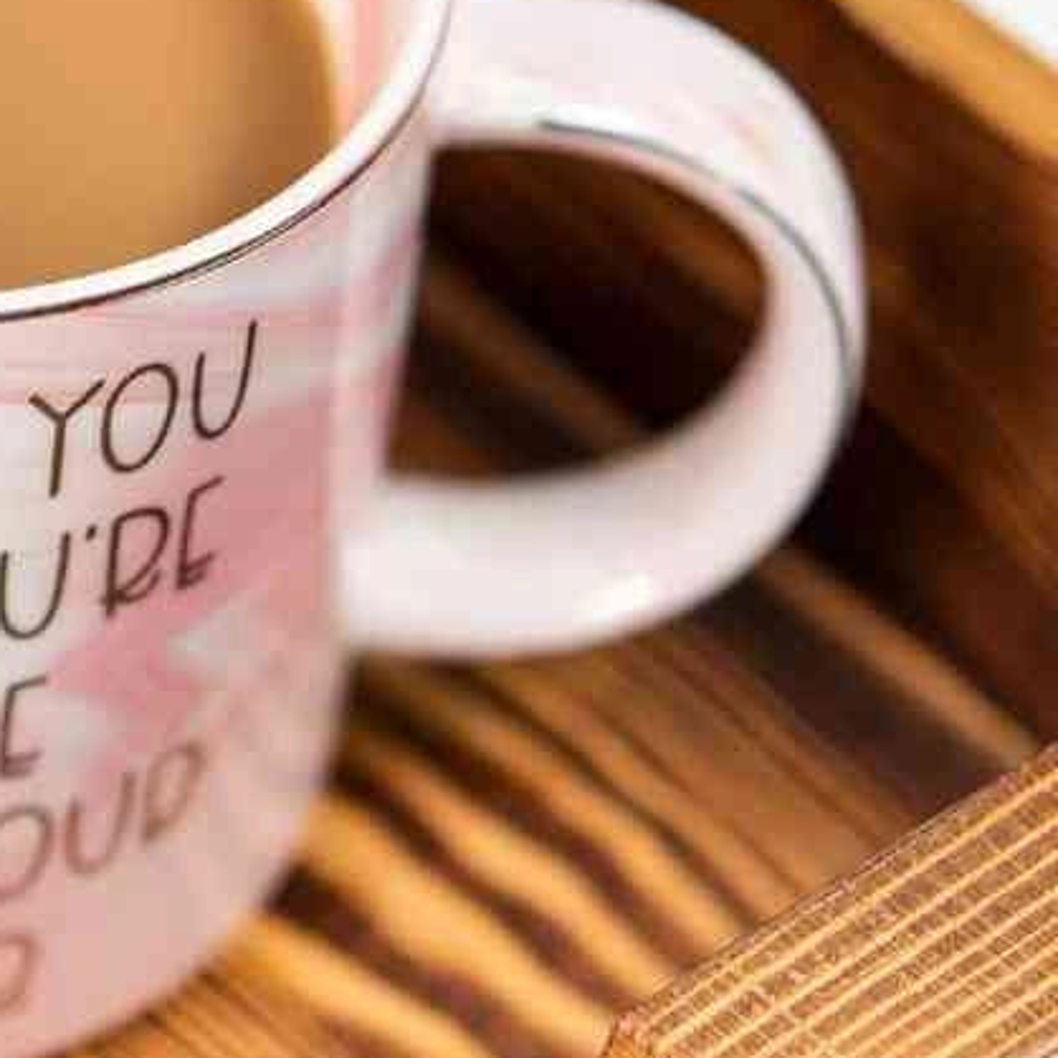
Q1. Is the surface at 510,833 out past 30 centimetres from the camera? (yes/no)
A1. Yes

Q2. Tell me the distance from the viewpoint to the surface at 497,914. Round it. Reply in plain English.
A2. 52 centimetres.

Q3. At what distance from the camera does the mug handle at pixel 694,464 appear? Round it. Reply in plain English.
A3. I'd estimate 51 centimetres.

